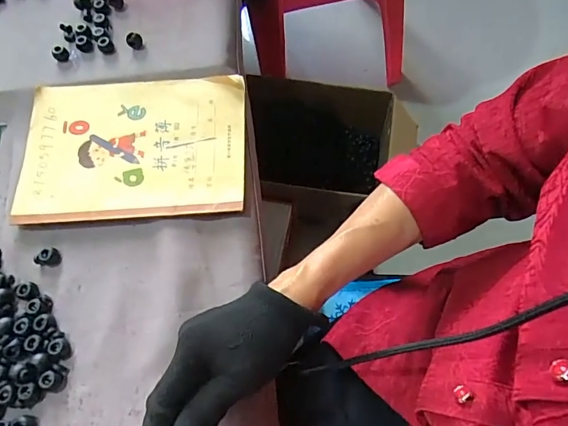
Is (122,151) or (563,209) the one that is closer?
(563,209)

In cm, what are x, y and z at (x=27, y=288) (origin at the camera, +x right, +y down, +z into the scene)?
(-21.6, 6.3, 37.2)

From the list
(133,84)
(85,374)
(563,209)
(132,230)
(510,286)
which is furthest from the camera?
(133,84)

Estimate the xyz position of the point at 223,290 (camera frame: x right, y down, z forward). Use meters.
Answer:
(-0.050, 0.064, 0.361)

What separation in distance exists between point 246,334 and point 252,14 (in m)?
0.687

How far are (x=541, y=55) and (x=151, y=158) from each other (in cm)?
137.8

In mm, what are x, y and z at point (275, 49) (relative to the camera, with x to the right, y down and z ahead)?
(-17, -342, 877)

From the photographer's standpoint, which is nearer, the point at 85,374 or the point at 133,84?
the point at 85,374

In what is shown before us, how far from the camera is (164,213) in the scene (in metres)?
0.383

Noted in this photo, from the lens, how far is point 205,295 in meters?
0.360

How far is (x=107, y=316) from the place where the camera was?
361 millimetres

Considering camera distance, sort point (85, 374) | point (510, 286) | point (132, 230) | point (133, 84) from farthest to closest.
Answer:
1. point (133, 84)
2. point (132, 230)
3. point (85, 374)
4. point (510, 286)

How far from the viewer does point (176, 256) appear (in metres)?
0.376

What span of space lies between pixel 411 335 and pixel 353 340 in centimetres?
5.2

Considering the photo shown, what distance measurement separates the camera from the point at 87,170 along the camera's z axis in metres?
0.409

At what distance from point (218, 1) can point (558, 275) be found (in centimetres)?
42.2

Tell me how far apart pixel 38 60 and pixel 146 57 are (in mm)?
120

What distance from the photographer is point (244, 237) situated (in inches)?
14.90

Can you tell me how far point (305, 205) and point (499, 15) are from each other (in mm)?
920

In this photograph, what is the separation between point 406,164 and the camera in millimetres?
348

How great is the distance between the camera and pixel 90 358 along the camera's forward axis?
1.152ft

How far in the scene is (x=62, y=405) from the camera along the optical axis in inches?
13.45

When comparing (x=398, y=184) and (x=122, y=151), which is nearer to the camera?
(x=398, y=184)
